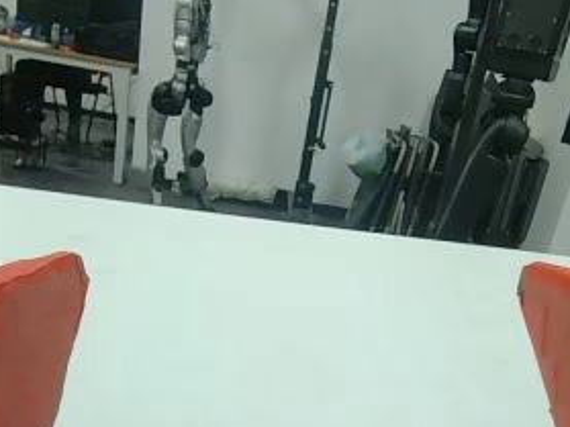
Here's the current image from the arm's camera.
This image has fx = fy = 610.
the point at x=409, y=64 minus the point at x=356, y=387 depth ... 302 cm
the point at x=397, y=11 minus the point at x=376, y=221 depth ... 61 cm
the point at x=229, y=107 minus the point at x=60, y=293 depth ... 325 cm
the point at x=356, y=387–the point at x=397, y=11 distance ... 321 cm
lens-to-point at x=262, y=76 distance ... 334 cm
d(the point at x=376, y=221, the point at x=262, y=76) ... 109 cm
